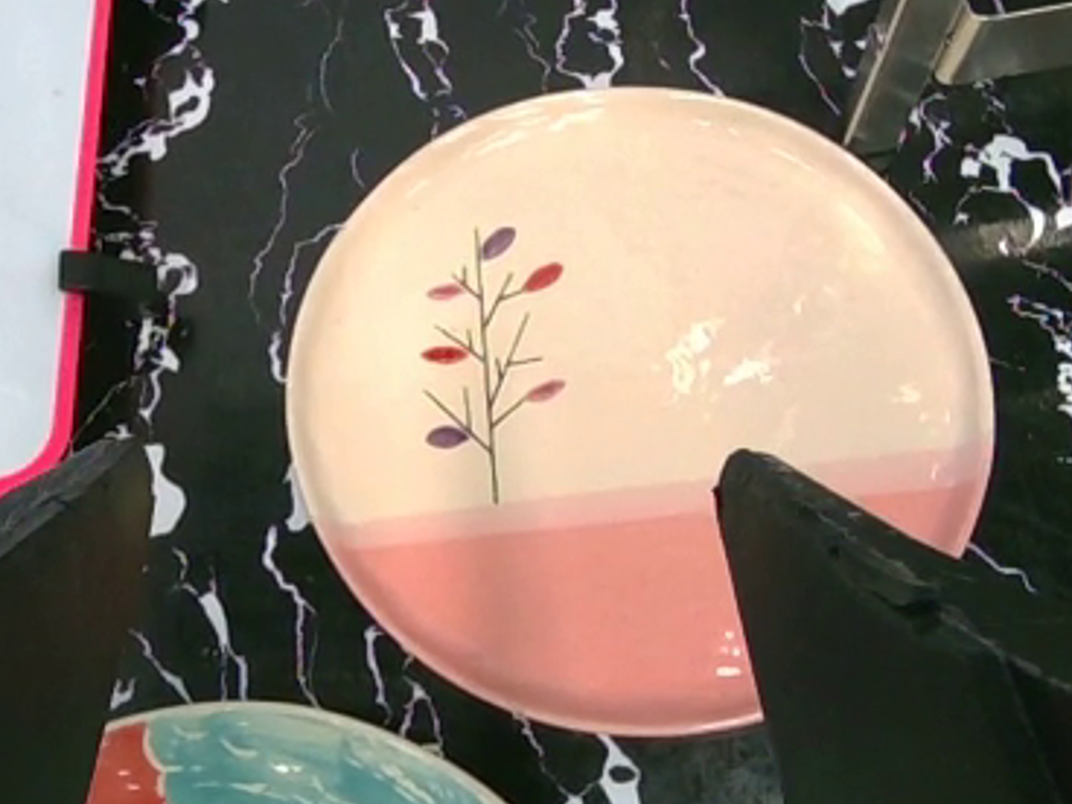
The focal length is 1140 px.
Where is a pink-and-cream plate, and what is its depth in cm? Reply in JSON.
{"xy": [604, 292], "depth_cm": 36.3}
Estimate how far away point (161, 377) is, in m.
0.372
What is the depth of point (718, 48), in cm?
40.7
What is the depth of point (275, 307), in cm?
38.0
